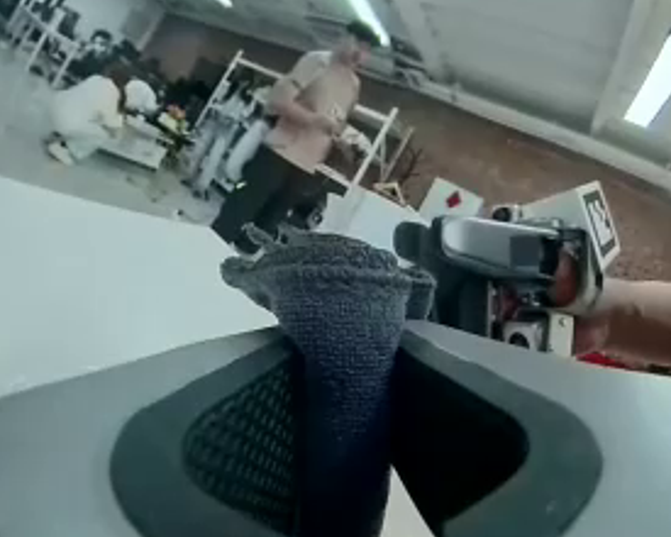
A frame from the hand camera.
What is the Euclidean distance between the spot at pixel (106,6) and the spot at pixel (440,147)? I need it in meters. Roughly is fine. 5.7
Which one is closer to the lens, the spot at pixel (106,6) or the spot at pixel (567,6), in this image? spot at pixel (567,6)
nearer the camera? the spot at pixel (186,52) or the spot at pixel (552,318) spot at pixel (552,318)
